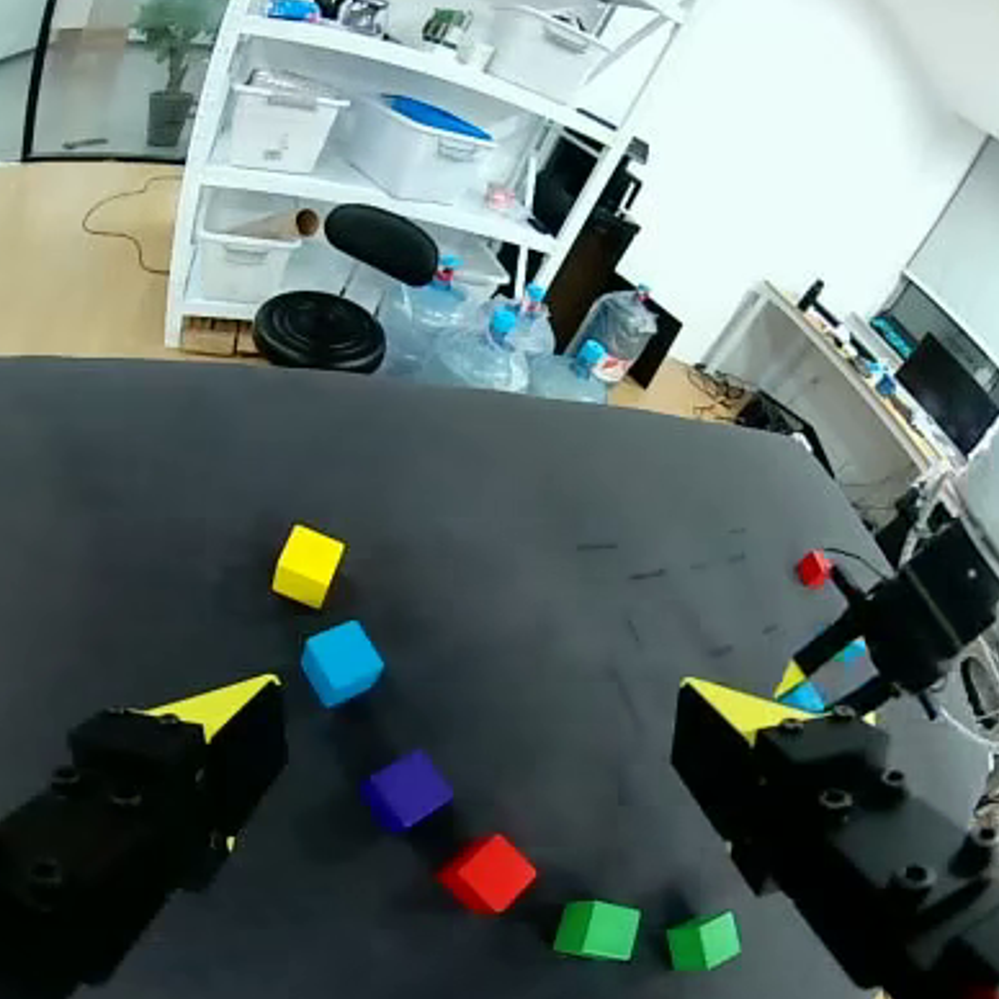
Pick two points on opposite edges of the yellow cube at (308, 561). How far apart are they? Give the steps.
Real size ≈ 3.9 cm
Edge pixels: (293, 597), (321, 533)
Size in pixels = √((321 - 293)² + (597 - 533)²) = 70 px
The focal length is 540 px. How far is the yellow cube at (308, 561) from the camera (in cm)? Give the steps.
Distance from the camera = focal length × real size / size in pixels = 540 × 3.9 / 70 = 30.1 cm
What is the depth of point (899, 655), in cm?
23.5
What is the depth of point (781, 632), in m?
0.46
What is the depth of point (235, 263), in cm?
125.9
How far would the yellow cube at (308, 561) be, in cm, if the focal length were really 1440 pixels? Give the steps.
Distance from the camera = focal length × real size / size in pixels = 1440 × 3.9 / 70 = 80.2 cm
